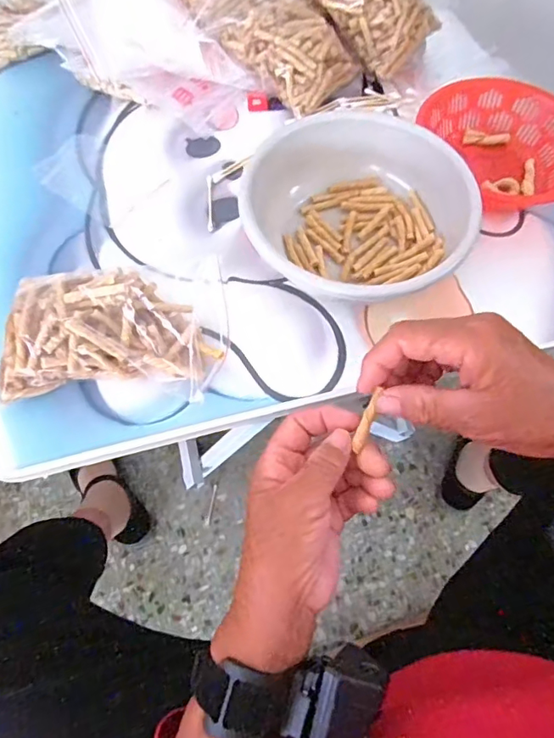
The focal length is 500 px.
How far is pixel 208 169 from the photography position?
20.18 inches

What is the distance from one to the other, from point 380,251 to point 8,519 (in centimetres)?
79.7

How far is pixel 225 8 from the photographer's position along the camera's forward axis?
55.0 centimetres

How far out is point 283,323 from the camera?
1.424 ft

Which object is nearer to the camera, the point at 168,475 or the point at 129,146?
the point at 129,146

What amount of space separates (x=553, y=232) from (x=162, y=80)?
0.427 metres

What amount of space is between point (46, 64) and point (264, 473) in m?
0.578

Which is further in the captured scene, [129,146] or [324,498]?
[129,146]

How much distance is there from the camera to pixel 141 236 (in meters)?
0.477

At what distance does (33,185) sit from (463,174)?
16.29 inches

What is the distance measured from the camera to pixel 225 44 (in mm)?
543

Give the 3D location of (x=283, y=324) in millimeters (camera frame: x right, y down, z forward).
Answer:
(6, -38, 434)

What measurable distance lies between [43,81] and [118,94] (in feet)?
0.328

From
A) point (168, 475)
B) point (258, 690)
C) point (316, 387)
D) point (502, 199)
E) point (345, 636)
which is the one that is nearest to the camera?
point (258, 690)

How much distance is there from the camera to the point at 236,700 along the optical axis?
0.247 meters

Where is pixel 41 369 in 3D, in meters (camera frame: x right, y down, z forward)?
(-0.178, 0.001, 0.383)

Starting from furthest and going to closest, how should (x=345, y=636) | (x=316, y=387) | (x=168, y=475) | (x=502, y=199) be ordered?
(x=168, y=475) → (x=345, y=636) → (x=502, y=199) → (x=316, y=387)

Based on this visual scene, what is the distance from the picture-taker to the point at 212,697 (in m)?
0.251

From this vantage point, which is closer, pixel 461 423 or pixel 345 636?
pixel 461 423

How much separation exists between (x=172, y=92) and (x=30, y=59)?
7.81 inches

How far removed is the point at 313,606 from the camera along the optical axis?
0.272 meters

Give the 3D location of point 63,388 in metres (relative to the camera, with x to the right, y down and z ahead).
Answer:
(-0.172, 0.016, 0.407)

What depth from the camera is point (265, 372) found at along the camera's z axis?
41.3 centimetres
